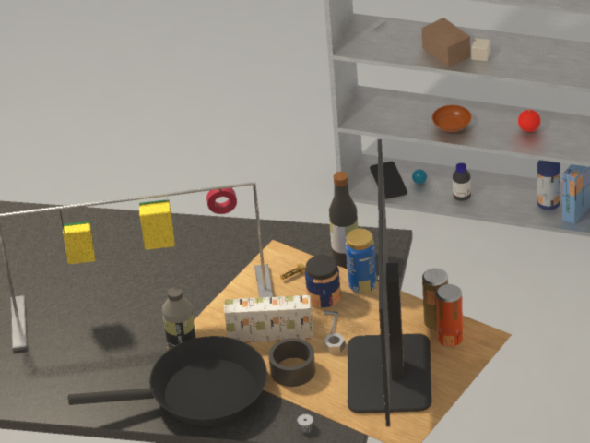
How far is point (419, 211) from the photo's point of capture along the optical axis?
643.1 centimetres

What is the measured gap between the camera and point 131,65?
7.044 meters

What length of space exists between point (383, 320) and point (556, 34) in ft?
9.653

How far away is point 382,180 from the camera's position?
4.516 m

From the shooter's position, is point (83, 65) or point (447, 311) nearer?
point (447, 311)

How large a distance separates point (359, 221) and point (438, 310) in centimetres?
175.1

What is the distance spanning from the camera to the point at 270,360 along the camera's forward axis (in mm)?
4672

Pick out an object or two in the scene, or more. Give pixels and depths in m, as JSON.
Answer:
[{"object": "monitor", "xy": [401, 346], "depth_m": 4.595}, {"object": "bottle", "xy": [178, 318], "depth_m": 4.710}]

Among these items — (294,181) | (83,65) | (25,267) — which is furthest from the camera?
(83,65)

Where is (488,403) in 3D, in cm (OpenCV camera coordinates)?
(49.2, 46.4, 584.5)

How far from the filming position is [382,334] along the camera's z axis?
14.002 ft

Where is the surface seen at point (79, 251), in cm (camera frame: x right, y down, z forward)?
(-44.7, 6.2, 476.0)

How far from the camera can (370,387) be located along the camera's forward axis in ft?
15.248

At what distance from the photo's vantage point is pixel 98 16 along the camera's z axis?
285.68 inches

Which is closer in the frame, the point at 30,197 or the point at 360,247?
the point at 360,247

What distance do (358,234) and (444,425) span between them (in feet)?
3.708

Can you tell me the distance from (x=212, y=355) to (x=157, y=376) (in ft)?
0.439

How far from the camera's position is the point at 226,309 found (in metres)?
4.735
